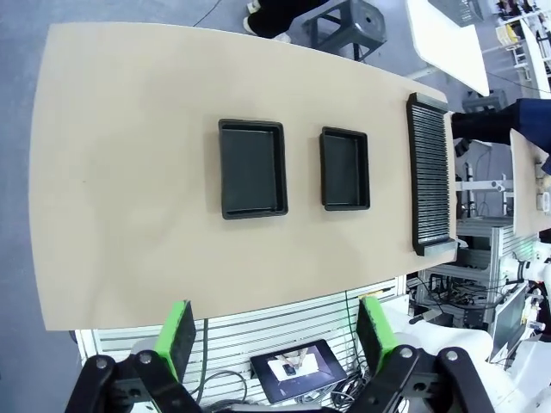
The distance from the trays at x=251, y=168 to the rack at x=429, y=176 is 57 centimeters.
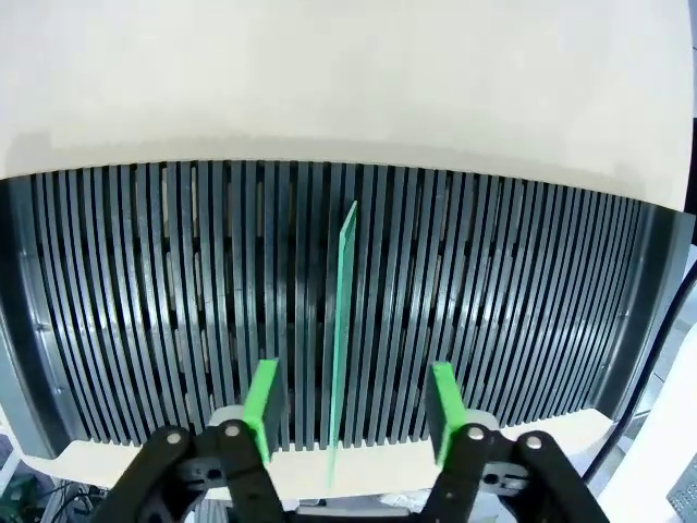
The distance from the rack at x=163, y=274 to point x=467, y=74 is 20 centimeters.
